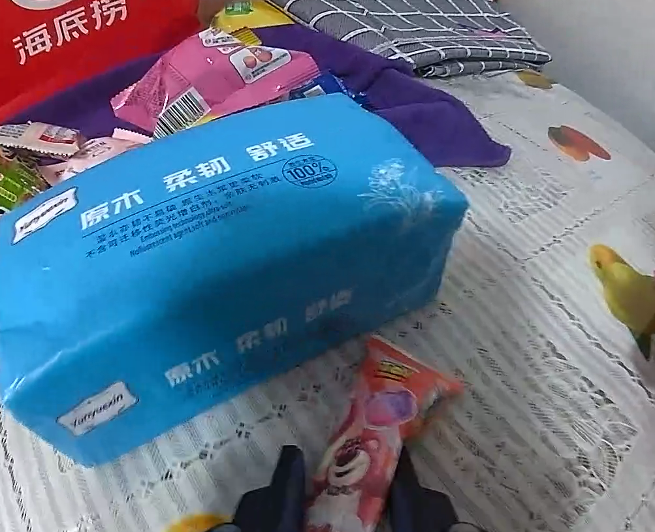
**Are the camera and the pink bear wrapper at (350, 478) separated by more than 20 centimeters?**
No

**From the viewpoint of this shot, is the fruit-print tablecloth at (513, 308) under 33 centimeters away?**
Yes

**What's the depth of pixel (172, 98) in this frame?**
18.4 centimeters

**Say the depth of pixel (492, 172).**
23.9 centimeters

